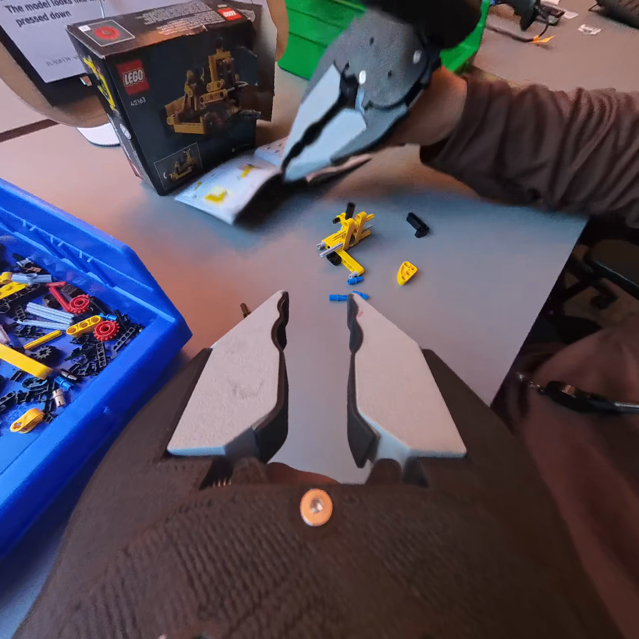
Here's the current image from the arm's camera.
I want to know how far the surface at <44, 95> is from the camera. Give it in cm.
approx. 23.2 cm

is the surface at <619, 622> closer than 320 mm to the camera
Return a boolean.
true

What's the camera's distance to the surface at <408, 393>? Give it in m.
approx. 0.077 m

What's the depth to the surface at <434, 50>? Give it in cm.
approx. 19.6 cm

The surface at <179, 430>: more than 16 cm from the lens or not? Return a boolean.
false

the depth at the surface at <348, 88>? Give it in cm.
approx. 24.2 cm

